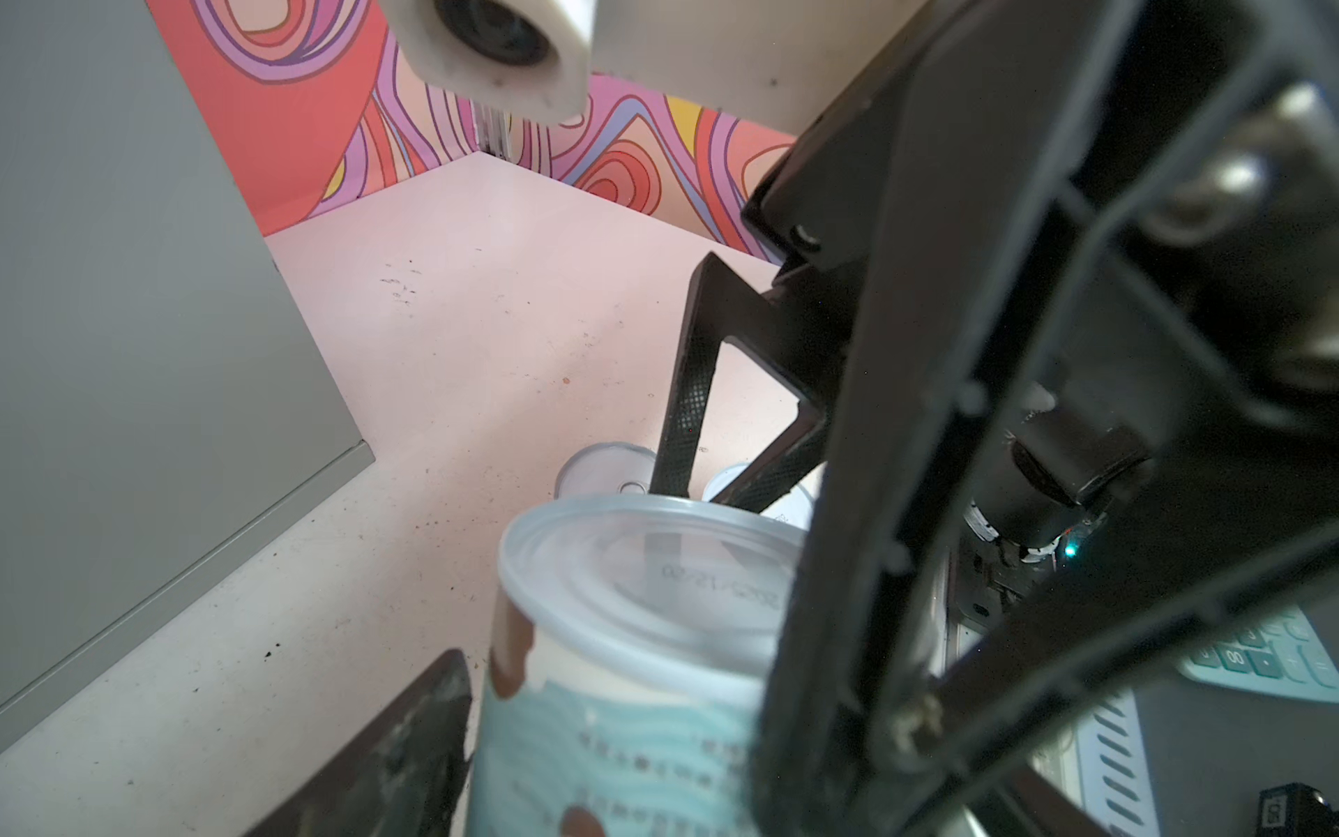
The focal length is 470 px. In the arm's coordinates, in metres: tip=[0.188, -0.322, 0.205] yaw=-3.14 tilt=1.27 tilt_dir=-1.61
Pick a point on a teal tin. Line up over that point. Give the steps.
Teal tin: pixel (623, 697)
Going straight down, the gripper lands at: (617, 826)
Offset right in the image ~ -0.011 m
Offset up in the image ~ -0.015 m (measured in the arm's xy plane; from this camera angle, the point appears above the landing spot)
Image right, in the arm's axes = (cos(yaw), sin(yaw)) = (cos(-3.14), sin(-3.14)) = (-1.000, -0.002)
Image up, in the arm's axes = (-sin(yaw), cos(yaw)) = (0.002, -1.000)
Move = offset right * image right + offset up * image up = -0.011 * (-1.000, -0.002) + (-0.015) * (0.002, -1.000) = (0.011, 0.015) m
Target = tip + move = (0.188, -0.322) + (0.011, 0.015) = (0.199, -0.307) m
Distance to move = sqrt(0.011**2 + 0.015**2) = 0.019 m
Lined up before the move (within 0.02 m)? 0.019 < 0.02, so yes
